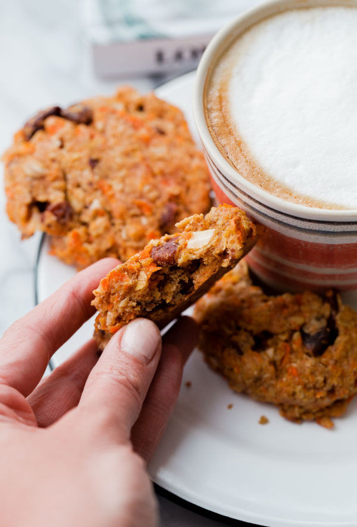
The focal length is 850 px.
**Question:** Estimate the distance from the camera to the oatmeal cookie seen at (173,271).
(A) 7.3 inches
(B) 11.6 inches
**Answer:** (B)

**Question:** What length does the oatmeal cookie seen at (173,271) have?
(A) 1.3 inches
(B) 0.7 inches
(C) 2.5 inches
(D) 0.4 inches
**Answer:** (C)

